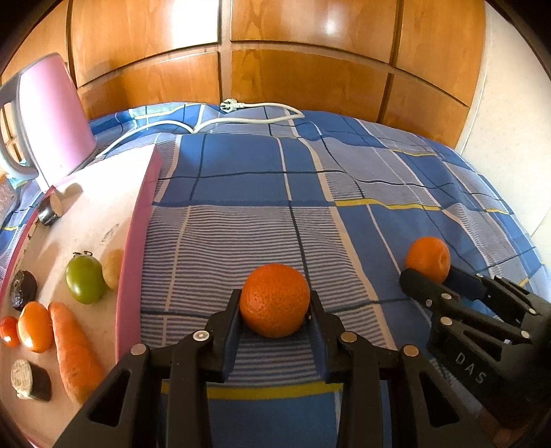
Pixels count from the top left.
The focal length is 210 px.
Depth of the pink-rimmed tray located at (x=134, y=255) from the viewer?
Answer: 11.8cm
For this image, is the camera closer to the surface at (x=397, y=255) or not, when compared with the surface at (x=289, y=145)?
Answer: yes
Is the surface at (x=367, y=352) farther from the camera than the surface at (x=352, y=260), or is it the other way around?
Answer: the surface at (x=352, y=260)
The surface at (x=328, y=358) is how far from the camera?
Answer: 6.7cm
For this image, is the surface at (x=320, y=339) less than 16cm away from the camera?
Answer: yes
